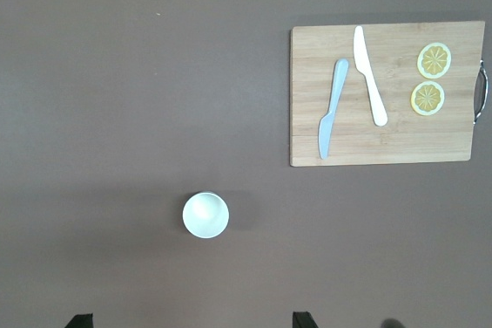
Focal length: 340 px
Q1. The cutting board near (x=411, y=137) — how wide is it in reality? In inches, please.
A1. about 12.9 inches

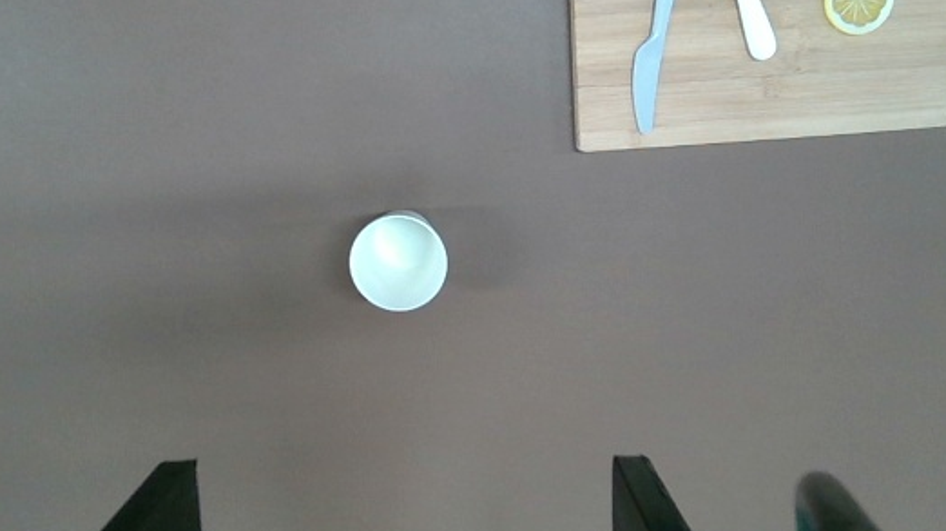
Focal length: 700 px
Q2. The cup near (x=397, y=254) — how wide is it in reality? In inches, please.
A2. about 3.1 inches

